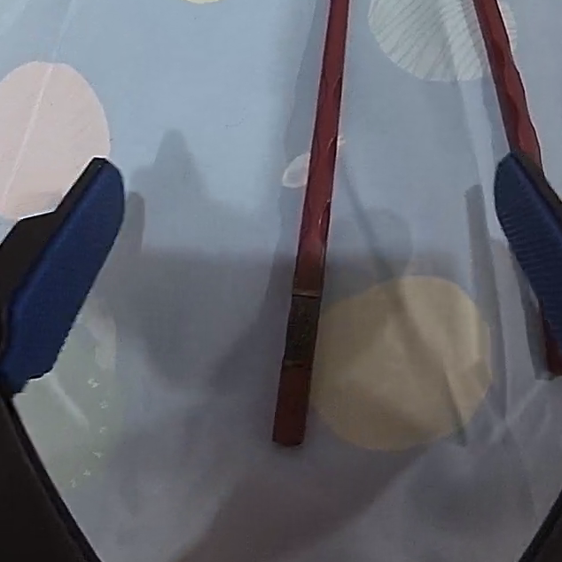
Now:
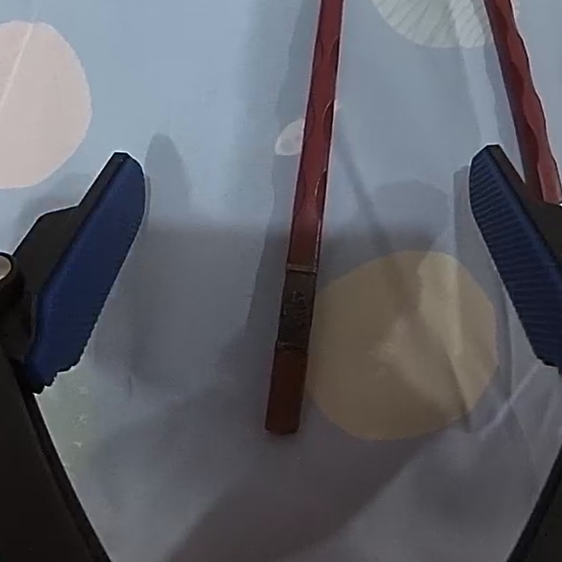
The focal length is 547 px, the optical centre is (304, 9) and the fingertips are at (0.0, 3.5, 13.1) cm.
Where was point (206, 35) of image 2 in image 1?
[217, 74]
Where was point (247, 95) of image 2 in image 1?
[255, 130]
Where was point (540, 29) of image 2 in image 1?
[536, 61]
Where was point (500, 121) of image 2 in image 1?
[496, 152]
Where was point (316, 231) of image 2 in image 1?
[320, 258]
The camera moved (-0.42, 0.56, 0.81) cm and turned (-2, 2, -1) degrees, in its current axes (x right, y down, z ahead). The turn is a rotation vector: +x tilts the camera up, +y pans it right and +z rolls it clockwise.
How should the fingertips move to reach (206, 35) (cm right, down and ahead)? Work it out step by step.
Same point in image 1: (217, 74)
Lens distortion: small
With the camera's turn undone = (217, 74) rotated by (2, -2, 1) degrees = (197, 53)
Shift in y = 53 - 35 = 18 px
Pixels from centre = 53 - 9 = 44 px
Depth = (focal length * move down - pixels from centre * move ahead) / shift = (547 * 0.56 - 44 * 0.81) / 18 = (306.32 - 35.64) / 18 = 270.68 / 18 = 15.0 cm
Right of the camera = (x - centre x) * depth / focal length = (206 - 304) * 15.0 / 547 = -2.7 cm
Down from the camera = (y - centre y) * depth / focal length = (35 - 9) * 15.0 / 547 = 0.7 cm
From the fingertips = (right, down, depth) - fingertips = (-2.7, 0.7, 15.0) - (0.0, 3.5, 13.1) = (-2.7, -2.8, 1.9) cm
Between the fingers? no
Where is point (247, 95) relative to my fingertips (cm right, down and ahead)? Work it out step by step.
Same point in image 1: (255, 130)
Lens distortion: small
With the camera's turn undone = (255, 130) rotated by (2, -2, 1) degrees = (234, 110)
Shift in y = 110 - 95 = 15 px
Pixels from centre = 110 - 9 = 101 px
Depth = (focal length * move down - pixels from centre * move ahead) / shift = (547 * 0.56 - 101 * 0.81) / 15 = (306.32 - 81.81) / 15 = 224.51 / 15 = 15.0 cm
Right of the camera = (x - centre x) * depth / focal length = (247 - 304) * 15.0 / 547 = -1.6 cm
Down from the camera = (y - centre y) * depth / focal length = (95 - 9) * 15.0 / 547 = 2.4 cm
From the fingertips = (right, down, depth) - fingertips = (-1.6, 2.4, 15.0) - (0.0, 3.5, 13.1) = (-1.6, -1.1, 1.9) cm
Between the fingers? no
